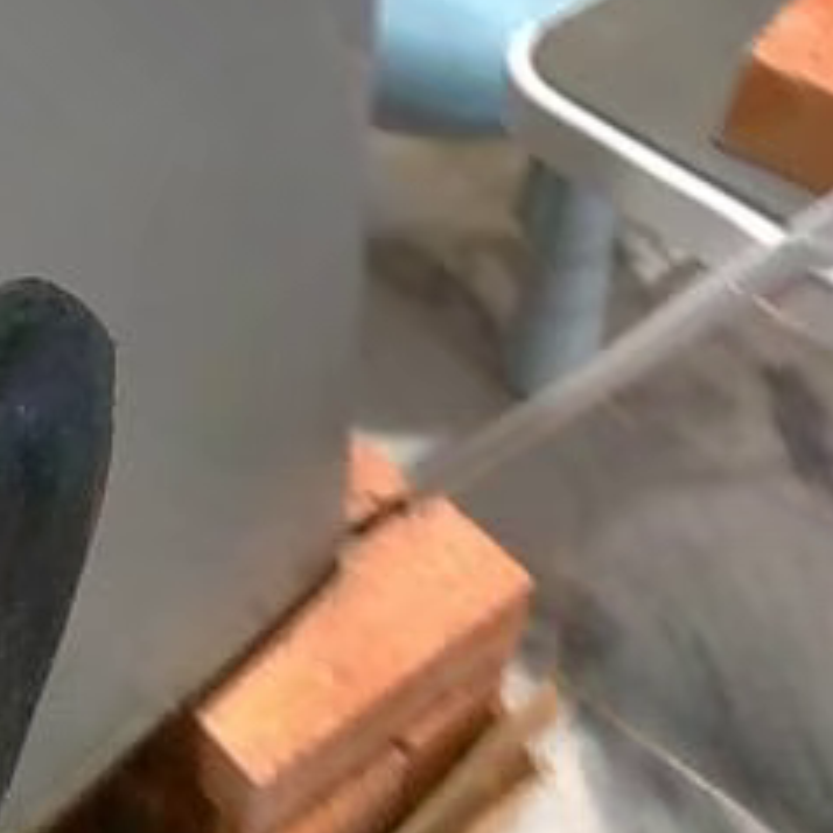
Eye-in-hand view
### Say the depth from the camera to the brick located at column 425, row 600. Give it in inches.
32.1 inches

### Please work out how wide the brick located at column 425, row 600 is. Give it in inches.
3.4 inches

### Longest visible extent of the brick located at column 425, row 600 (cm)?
21.3 centimetres

